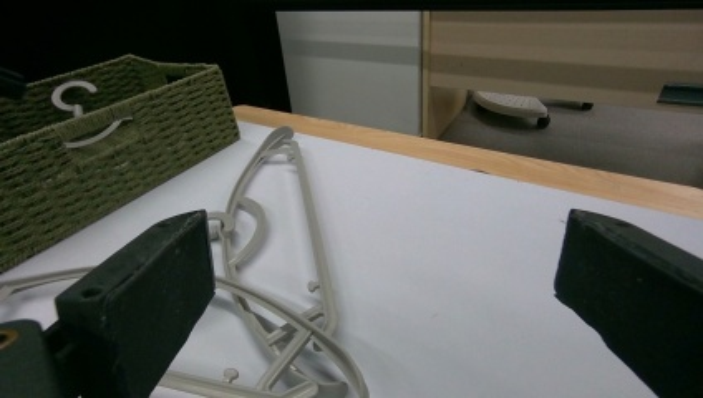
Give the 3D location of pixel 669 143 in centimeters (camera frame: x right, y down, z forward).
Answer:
(134.4, -23.9, 150.4)

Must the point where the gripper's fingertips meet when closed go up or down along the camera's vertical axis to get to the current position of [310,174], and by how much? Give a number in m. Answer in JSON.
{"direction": "up", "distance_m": 0.042}

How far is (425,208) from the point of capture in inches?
15.61

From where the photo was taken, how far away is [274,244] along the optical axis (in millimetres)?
371

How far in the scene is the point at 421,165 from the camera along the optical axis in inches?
18.46

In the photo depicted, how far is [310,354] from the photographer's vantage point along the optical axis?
27.0 centimetres

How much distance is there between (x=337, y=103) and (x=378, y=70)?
11.21 inches

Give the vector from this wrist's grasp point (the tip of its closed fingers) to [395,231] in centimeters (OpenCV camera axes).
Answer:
(3.8, 2.4, 25.9)

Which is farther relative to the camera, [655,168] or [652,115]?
[652,115]

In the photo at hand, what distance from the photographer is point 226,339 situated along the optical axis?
286 millimetres

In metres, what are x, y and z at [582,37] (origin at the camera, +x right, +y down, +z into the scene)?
(0.737, -0.516, 1.130)

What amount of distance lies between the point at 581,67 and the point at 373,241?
119.8 centimetres

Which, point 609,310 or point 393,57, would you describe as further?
point 393,57

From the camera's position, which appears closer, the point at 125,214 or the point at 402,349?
the point at 402,349

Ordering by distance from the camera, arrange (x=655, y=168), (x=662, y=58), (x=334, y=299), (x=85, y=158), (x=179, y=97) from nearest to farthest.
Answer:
(x=334, y=299) < (x=85, y=158) < (x=179, y=97) < (x=662, y=58) < (x=655, y=168)

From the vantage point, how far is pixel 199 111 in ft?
1.691

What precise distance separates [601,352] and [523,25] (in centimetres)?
124.1

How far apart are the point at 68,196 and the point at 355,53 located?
4.453ft

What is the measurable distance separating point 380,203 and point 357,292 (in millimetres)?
130

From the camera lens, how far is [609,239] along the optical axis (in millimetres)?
74

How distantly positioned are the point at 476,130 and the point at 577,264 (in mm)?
1819

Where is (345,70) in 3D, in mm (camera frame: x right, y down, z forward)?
(-20, -586, 1624)

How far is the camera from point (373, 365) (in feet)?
0.842

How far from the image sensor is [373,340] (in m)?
0.273

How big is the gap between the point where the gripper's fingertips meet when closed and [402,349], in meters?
0.185

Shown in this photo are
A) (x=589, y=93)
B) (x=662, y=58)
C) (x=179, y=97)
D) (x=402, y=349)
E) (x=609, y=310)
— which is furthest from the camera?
(x=589, y=93)

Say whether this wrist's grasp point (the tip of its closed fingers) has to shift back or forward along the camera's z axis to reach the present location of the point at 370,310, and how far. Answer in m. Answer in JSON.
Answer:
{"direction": "forward", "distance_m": 0.183}
